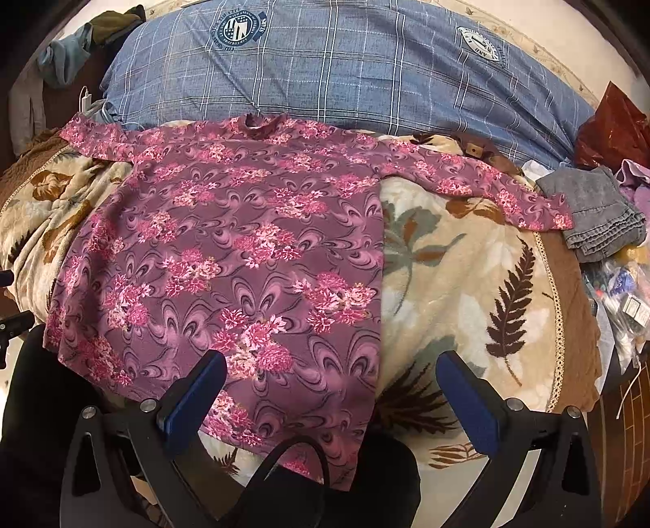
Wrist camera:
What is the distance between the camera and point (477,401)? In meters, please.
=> 0.069
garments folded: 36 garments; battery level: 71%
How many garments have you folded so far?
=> I have folded 36 garments so far.
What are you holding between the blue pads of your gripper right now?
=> Nothing, the jaws are open.
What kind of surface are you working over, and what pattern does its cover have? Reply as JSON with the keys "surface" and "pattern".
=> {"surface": "bed-like surface with a beige and brown cover", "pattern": "leaves and flowers"}
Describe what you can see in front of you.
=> A purple-pink floral garment with sleeves is spread out on a beige and brown cover printed with leaves. Behind it lies a long blue plaid pillow, with folded grey fabric and some plastic bags off to the right. Two dark grippers with blue pads reach in from the bottom of the view.
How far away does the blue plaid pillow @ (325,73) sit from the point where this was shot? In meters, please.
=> 0.403
